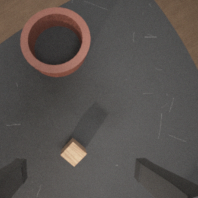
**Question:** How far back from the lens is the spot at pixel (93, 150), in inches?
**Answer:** It's roughly 11.3 in from the lens.

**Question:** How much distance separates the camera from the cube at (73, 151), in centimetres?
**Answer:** 25.5 cm from the camera.

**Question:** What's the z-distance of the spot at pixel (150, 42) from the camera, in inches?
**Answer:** Roughly 11.8 in.

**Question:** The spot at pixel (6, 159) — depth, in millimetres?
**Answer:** About 264 mm from the camera.

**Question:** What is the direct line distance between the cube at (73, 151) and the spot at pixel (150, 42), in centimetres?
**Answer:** My estimate is 22.5 cm.

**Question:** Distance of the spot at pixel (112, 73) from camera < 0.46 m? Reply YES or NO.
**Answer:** YES

